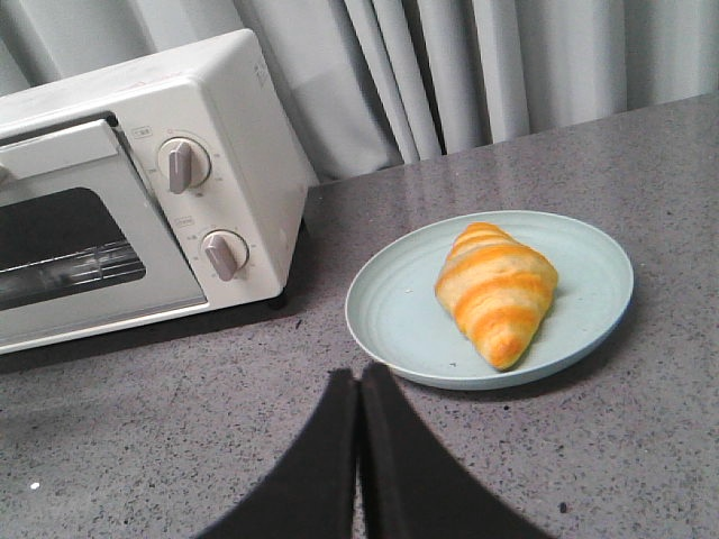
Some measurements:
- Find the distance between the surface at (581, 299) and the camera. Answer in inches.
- The camera is 14.8 in from the surface at (581, 299).
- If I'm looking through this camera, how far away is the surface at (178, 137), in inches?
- I'd estimate 14.8 in.
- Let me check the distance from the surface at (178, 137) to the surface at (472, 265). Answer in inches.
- Roughly 8.6 in in a straight line.
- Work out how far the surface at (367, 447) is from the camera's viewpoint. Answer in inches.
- About 3.4 in from the camera.
